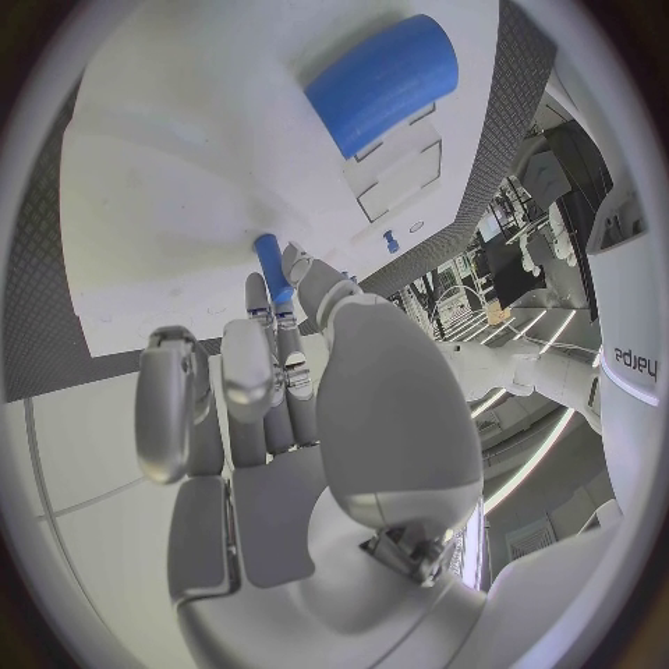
Operator: Find the depth of the point at (187, 250).
A) 3.7 cm B) 10.4 cm C) 6.2 cm
Robot: B)
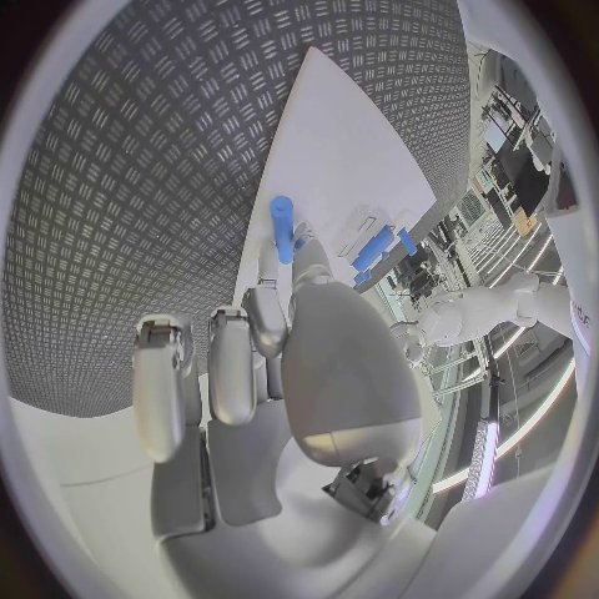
Operator: Find the depth of the point at (190, 195).
A) 10.2 cm B) 7.1 cm
Robot: B)
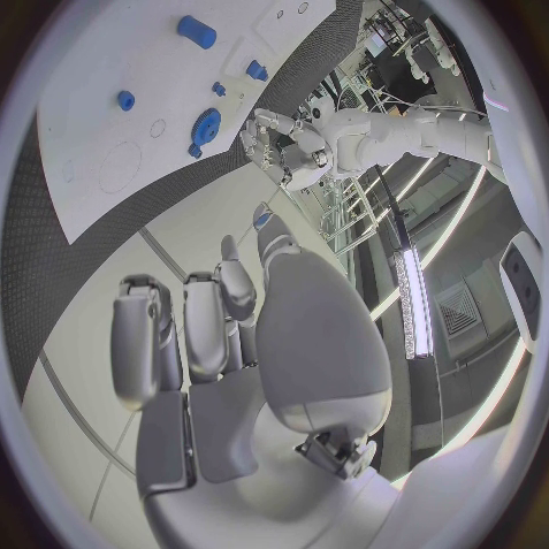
Operator: Find the depth of the point at (152, 145).
A) 14.8 cm B) 7.8 cm
Robot: A)
